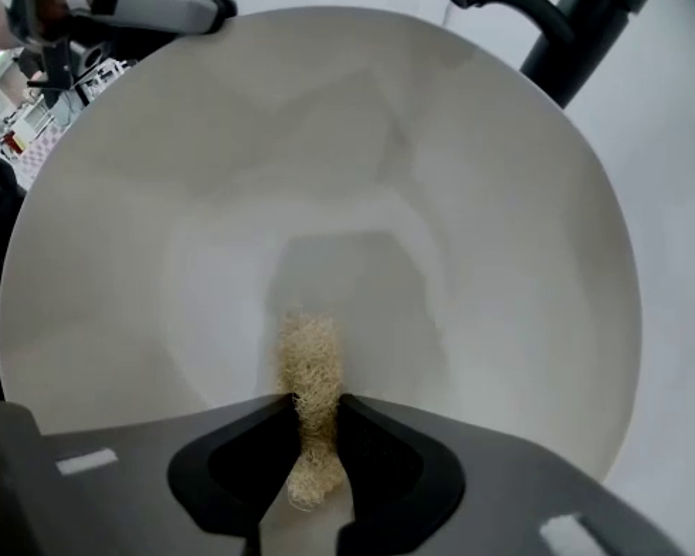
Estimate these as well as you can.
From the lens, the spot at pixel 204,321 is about 11 cm away.
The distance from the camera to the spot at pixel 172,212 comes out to 11 cm.
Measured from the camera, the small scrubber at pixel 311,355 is 10 cm away.
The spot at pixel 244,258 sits 11 cm from the camera.
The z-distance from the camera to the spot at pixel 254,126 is 11 cm.
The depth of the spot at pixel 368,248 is 11 cm.
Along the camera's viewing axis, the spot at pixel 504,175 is 11 cm out.
